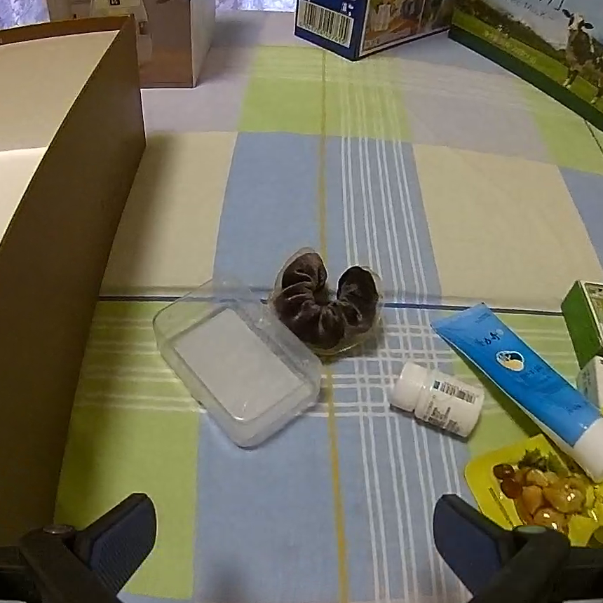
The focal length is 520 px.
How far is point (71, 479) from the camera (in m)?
0.245
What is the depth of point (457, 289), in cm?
32.6
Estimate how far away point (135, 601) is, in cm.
21.7
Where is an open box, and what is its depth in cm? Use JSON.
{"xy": [43, 296], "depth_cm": 21.5}
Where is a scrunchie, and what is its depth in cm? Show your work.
Pixel: (327, 308)
Edges: (273, 286), (375, 322)
Size in pixels = √((375 - 273)² + (322 - 286)²) = 108 px
Real size ≈ 5.8 cm
Depth = focal length · real size / size in pixels = 520 · 5.8 / 108 = 27.9 cm
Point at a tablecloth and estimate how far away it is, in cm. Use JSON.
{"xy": [484, 210], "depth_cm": 36.8}
